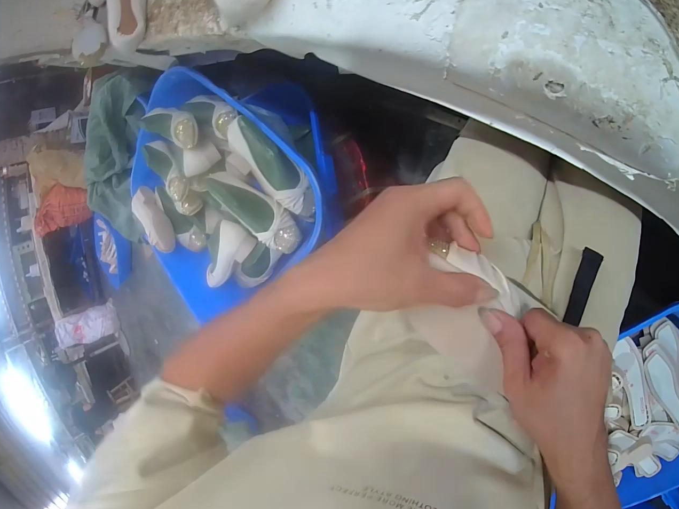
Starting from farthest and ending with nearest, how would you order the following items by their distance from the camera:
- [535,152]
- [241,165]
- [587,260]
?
[241,165]
[535,152]
[587,260]

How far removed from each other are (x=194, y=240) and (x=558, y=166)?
2.805 ft

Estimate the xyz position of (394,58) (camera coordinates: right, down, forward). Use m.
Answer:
(0.046, -0.165, 0.238)

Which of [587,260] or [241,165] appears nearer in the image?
[587,260]

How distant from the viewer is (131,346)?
280.9cm

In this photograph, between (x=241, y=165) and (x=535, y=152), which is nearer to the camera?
(x=535, y=152)

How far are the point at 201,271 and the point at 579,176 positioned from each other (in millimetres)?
892

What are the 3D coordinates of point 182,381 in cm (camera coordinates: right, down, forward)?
(-15.6, 12.4, 28.1)

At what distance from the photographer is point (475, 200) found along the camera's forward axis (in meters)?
0.221

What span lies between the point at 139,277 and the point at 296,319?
2515 mm

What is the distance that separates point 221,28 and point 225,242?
0.485 m

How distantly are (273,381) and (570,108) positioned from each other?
5.383 feet

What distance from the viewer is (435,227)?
258 millimetres

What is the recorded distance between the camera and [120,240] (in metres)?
2.162

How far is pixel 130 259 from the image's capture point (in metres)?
2.203

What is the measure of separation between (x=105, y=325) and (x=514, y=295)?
12.135ft

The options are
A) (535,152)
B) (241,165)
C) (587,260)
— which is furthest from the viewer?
(241,165)

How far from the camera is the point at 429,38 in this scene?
0.196 metres

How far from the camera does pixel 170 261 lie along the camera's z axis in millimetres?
847

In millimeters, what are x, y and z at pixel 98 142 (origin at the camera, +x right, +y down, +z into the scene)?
(-819, -398, 850)

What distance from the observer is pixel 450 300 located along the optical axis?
8.38 inches

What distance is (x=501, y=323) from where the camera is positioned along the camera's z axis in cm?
21.6
